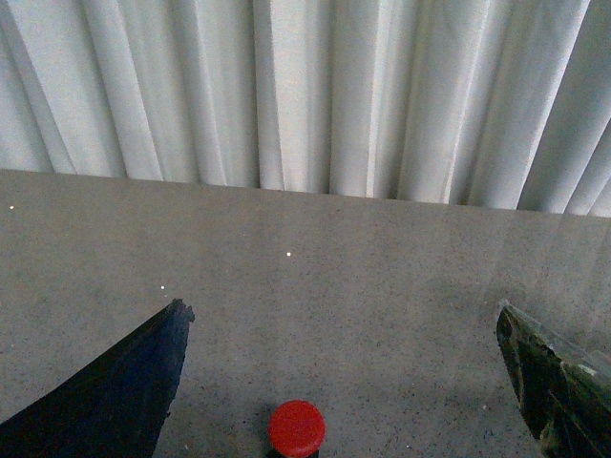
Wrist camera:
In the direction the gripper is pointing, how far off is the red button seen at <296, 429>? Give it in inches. 2.7
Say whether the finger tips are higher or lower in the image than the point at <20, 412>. higher
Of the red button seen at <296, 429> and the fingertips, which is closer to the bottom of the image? the red button seen at <296, 429>
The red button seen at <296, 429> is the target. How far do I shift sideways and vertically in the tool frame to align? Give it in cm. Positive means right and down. -1.4, 15.8
